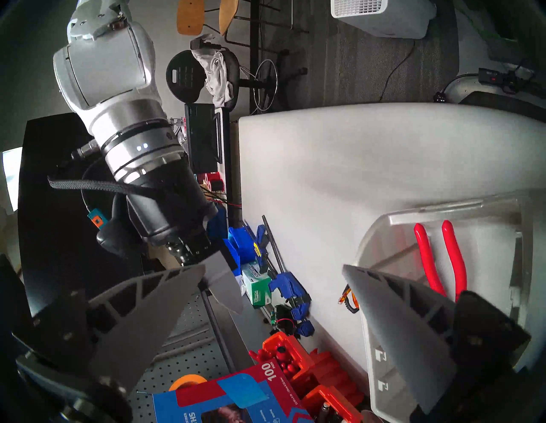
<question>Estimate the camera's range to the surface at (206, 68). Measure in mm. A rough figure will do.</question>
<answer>1552mm</answer>
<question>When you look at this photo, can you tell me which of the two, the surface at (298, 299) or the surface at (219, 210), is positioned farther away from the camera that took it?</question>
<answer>the surface at (219, 210)</answer>
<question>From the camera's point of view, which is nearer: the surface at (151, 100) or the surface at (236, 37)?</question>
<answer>the surface at (151, 100)</answer>
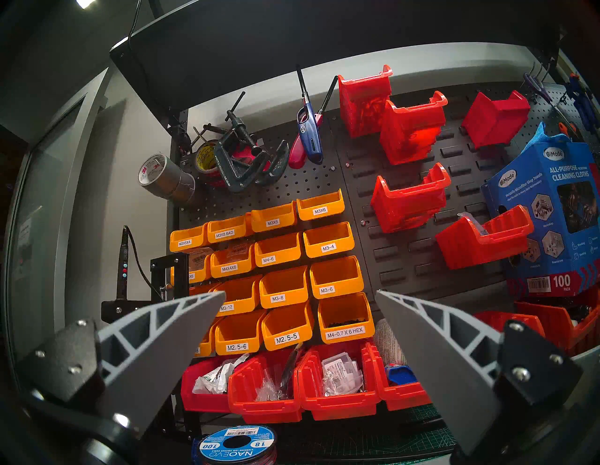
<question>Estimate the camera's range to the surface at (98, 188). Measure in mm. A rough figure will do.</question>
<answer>917mm</answer>
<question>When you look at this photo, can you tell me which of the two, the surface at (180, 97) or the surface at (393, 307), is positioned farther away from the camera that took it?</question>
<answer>the surface at (180, 97)</answer>
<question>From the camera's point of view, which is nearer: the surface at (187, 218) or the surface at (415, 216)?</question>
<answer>the surface at (415, 216)</answer>
